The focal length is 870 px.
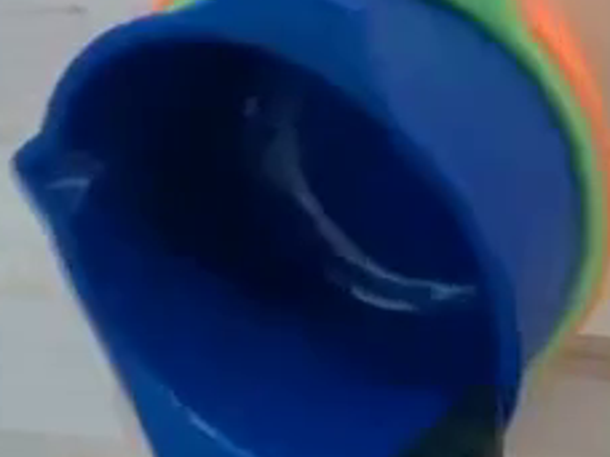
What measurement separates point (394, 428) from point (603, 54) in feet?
0.295

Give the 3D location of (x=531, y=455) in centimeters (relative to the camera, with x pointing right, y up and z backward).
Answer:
(5.8, -5.9, -21.5)

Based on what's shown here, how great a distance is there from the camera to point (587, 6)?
0.167m

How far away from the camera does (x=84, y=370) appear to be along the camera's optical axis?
0.249 meters

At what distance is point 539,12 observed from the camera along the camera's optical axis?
0.167 metres

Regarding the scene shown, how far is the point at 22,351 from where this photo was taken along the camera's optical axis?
0.253m

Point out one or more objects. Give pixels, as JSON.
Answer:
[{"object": "dark blue-purple cup", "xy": [327, 228]}]

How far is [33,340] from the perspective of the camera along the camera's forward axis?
0.250 metres

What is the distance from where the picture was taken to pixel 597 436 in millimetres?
206

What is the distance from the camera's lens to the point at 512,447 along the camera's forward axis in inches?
8.48

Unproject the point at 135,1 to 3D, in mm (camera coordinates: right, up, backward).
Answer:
(-35, 48, -199)

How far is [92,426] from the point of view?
0.843 feet
